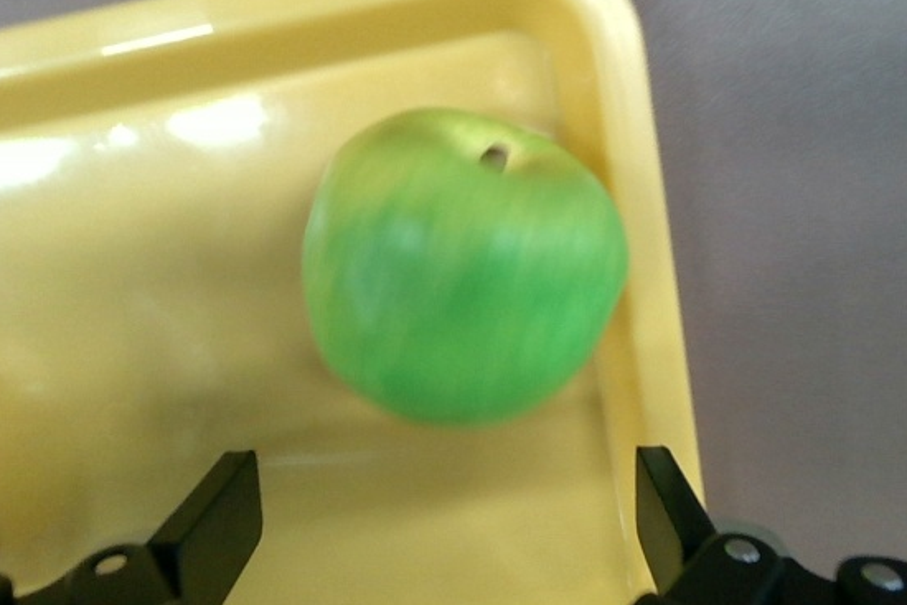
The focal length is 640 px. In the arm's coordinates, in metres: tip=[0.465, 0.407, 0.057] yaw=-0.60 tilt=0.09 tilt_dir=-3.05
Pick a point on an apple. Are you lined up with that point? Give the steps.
Apple: at (460, 262)
Going straight down, the gripper lands at: (468, 376)
Gap right in the image ~ 0.006 m
Gap up in the image ~ 0.056 m
Image right, in the arm's axes = (cos(yaw), sin(yaw)) = (cos(-0.60), sin(-0.60)) = (0.825, -0.565)
Image up, in the arm's axes = (-sin(yaw), cos(yaw)) = (0.565, 0.825)
Move = gap right * image right + gap up * image up = 0.006 * (0.825, -0.565) + 0.056 * (0.565, 0.825) = (0.037, 0.043) m
Goal = tip + move = (0.465, 0.407) + (0.037, 0.043) = (0.502, 0.450) m
Length of the move = sqrt(0.037**2 + 0.043**2) = 0.057 m
Lined up (within 0.02 m)? 0.057 >= 0.02, so no
